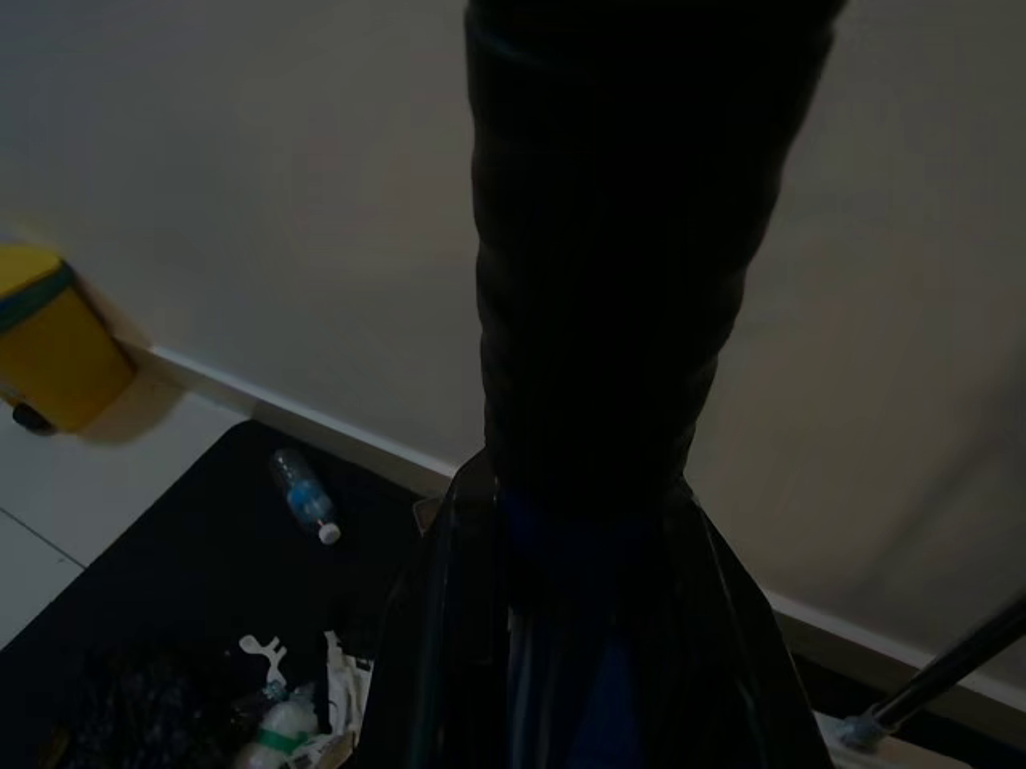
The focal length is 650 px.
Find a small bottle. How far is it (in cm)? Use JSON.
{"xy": [297, 481], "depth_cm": 99.4}
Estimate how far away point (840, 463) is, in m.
0.540
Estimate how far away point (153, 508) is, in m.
1.071
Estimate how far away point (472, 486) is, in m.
0.082
